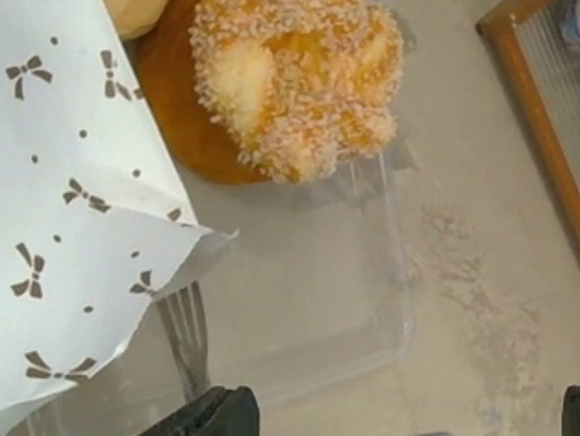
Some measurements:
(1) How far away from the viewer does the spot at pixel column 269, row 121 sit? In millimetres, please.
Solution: 377 millimetres.
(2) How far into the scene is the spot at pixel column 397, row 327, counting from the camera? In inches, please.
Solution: 20.8 inches.
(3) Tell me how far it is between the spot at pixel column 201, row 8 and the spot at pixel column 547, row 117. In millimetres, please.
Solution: 353 millimetres.
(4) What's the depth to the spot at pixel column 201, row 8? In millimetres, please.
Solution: 372 millimetres.
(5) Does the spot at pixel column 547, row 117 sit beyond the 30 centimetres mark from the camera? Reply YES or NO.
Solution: YES.
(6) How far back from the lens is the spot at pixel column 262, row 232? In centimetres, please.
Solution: 46.6 centimetres.
